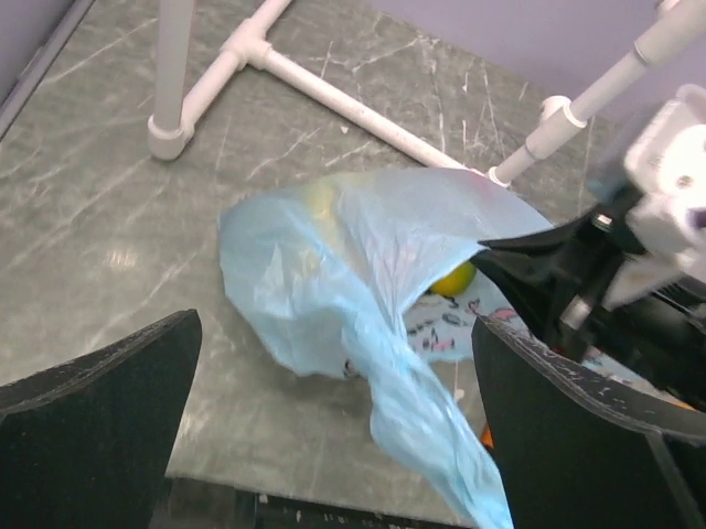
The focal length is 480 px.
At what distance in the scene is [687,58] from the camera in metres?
0.756

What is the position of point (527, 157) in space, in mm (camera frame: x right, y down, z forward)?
(209, -128, 566)

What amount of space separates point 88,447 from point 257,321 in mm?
291

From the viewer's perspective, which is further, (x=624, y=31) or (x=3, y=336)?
(x=624, y=31)

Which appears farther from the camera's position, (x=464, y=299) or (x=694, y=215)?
(x=464, y=299)

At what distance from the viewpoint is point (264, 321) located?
0.374 metres

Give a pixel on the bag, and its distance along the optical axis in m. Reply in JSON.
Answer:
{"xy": [439, 441], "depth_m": 0.236}

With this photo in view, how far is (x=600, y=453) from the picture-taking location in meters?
0.072

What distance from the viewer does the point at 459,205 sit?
434 mm

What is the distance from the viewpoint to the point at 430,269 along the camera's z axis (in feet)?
1.038

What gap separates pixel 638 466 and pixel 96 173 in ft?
1.693

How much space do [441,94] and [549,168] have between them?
8.16 inches

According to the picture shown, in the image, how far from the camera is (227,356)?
44.5cm

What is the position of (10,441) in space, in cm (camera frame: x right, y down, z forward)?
(-4.9, 2.6, 6.8)

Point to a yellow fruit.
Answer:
[453,280]

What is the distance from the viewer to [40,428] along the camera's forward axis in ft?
0.244

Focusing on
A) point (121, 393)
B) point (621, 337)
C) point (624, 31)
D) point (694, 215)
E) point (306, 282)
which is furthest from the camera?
point (624, 31)

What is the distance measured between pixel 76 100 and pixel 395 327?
0.432 meters

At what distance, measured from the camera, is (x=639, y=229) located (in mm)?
174
